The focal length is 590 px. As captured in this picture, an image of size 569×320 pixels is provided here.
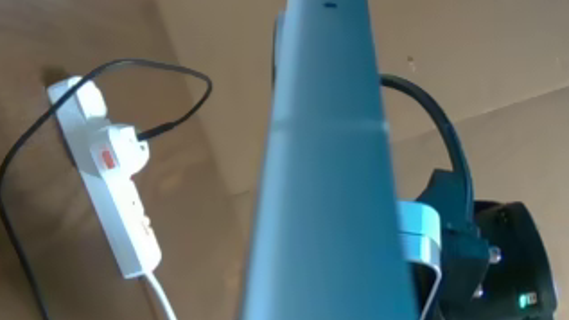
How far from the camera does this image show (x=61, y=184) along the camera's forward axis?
1.820 ft

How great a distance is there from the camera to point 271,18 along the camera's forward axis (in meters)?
0.97

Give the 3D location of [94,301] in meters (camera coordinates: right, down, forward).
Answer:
(-0.176, 0.131, 0.540)

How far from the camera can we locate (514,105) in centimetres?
90.1

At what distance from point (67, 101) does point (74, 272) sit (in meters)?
0.17

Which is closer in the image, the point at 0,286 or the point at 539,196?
the point at 0,286

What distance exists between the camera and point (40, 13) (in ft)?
2.07

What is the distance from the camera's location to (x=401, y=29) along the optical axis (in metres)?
0.92

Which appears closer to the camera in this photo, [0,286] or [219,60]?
[0,286]

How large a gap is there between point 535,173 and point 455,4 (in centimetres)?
29.2

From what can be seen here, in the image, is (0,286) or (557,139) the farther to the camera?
(557,139)

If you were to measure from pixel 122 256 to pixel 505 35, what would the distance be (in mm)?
646

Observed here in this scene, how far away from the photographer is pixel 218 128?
1020 millimetres

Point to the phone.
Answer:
(334, 245)

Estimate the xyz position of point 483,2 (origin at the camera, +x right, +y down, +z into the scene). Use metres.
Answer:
(0.302, -0.236, 0.888)

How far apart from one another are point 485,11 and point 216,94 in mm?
451

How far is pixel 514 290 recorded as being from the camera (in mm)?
254

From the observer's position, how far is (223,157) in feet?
3.37
